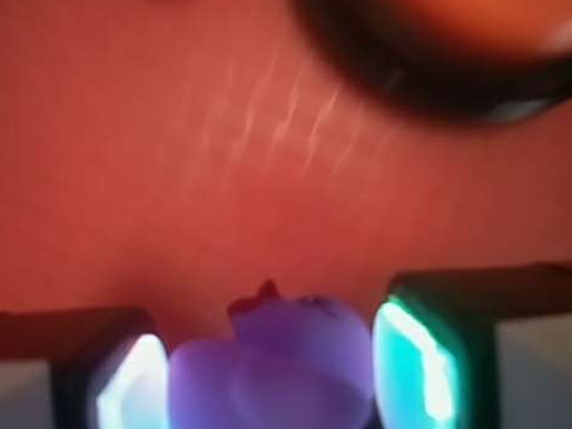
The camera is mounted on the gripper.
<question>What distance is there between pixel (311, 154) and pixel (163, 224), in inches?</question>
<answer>2.0 inches.</answer>
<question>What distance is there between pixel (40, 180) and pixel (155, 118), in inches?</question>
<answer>1.7 inches.</answer>
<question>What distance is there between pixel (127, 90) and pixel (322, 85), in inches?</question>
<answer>2.4 inches.</answer>
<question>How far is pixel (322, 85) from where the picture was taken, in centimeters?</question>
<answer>12.0 centimeters.</answer>
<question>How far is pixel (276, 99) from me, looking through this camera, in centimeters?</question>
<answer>12.1 centimeters.</answer>
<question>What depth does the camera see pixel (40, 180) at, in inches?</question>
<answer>4.9 inches.</answer>
